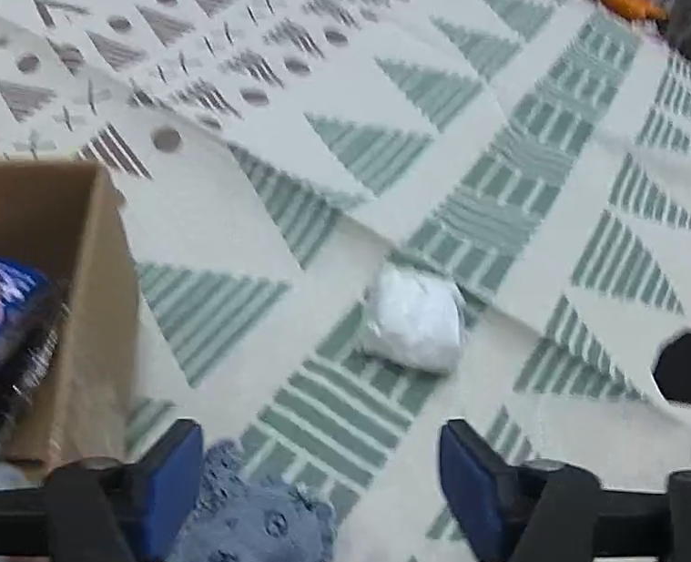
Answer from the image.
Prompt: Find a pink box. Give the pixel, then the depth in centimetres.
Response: not found

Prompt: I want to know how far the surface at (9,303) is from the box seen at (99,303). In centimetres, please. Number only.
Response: 4.3

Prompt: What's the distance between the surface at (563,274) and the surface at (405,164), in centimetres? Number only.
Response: 11.1

